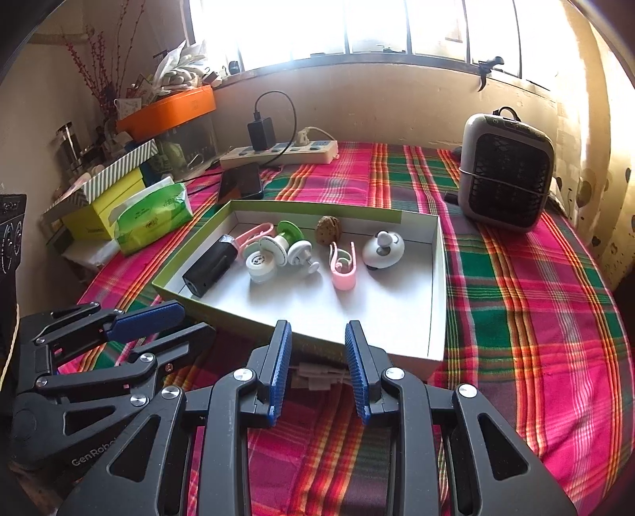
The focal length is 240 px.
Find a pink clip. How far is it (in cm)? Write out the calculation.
Location: (342, 262)
Edge pixels: (330, 266), (356, 265)
Size in pixels = √((356 - 330)² + (266 - 265)²) = 26 px
Real size ≈ 2.3 cm
Distance = focal length · real size / size in pixels = 240 · 2.3 / 26 = 21.2 cm
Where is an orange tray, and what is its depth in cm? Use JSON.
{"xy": [183, 106], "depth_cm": 40.9}
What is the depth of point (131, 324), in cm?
11.6
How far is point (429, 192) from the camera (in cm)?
31.3
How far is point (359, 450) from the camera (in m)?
0.116
